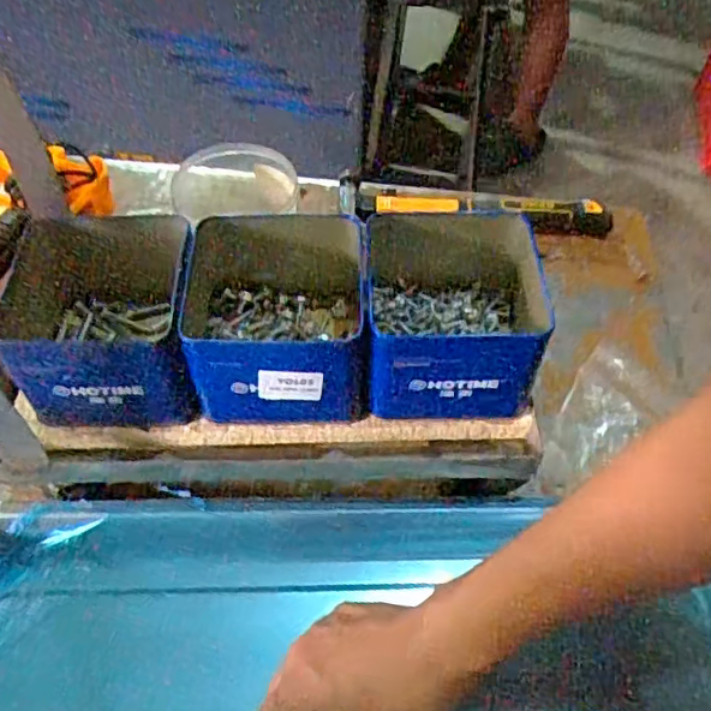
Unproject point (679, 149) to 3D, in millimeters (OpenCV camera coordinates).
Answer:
(864, -550, 1879)

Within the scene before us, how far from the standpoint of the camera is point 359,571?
0.499 meters

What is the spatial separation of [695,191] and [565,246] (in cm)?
146.9

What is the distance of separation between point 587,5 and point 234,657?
2435 mm

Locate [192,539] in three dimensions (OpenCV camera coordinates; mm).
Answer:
(-113, 128, 488)

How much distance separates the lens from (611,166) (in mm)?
1904

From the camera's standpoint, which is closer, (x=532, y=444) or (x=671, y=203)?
(x=532, y=444)

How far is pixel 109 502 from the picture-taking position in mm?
483

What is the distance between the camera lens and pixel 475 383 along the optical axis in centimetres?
45.0

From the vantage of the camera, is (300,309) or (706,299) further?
(706,299)

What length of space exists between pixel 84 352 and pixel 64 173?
0.292m

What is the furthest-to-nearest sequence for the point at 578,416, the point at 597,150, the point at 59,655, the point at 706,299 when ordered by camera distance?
1. the point at 597,150
2. the point at 706,299
3. the point at 578,416
4. the point at 59,655

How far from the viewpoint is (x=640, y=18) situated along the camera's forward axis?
237.6cm

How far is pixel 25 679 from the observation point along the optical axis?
0.456 metres

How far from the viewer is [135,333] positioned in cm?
51.8

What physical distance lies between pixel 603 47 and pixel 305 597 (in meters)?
2.471

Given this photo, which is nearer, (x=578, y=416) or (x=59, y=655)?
(x=59, y=655)

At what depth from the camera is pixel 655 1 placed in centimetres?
231.0

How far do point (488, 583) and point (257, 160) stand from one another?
1.546 ft

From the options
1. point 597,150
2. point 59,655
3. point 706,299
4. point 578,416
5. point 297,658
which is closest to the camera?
point 297,658

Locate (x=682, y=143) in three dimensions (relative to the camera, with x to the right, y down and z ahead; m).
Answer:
(0.873, -0.565, 1.878)

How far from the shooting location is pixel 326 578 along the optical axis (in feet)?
1.628

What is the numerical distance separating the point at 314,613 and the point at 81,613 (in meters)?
0.158
